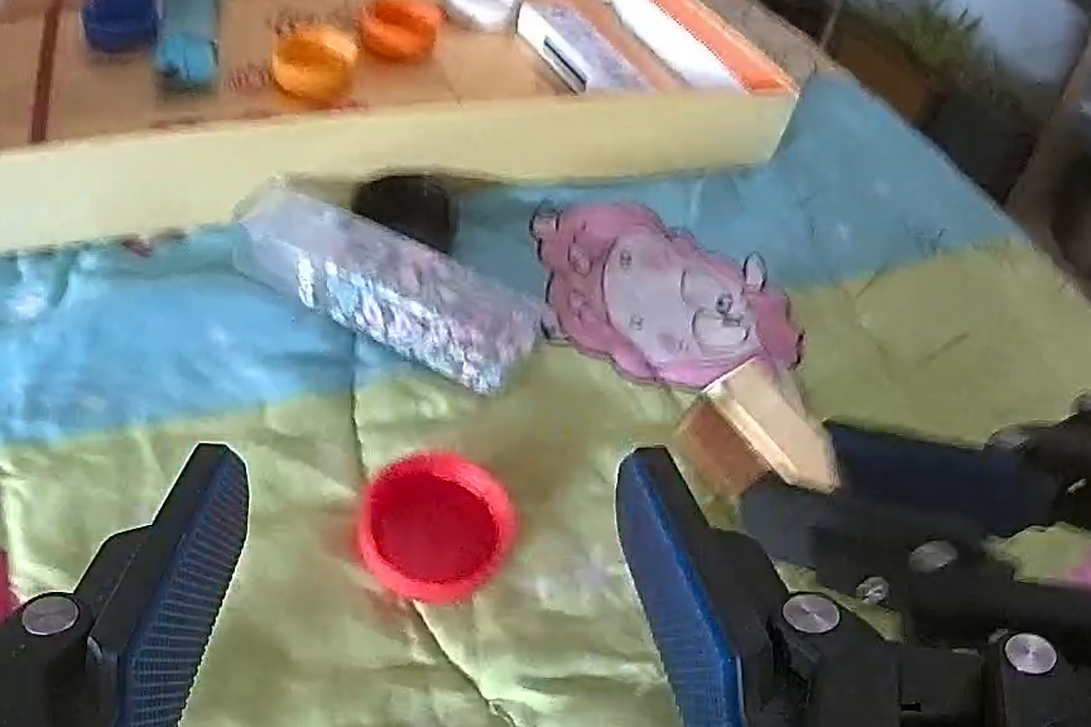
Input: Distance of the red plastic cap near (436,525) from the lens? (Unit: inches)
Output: 6
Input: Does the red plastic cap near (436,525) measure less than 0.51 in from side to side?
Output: no
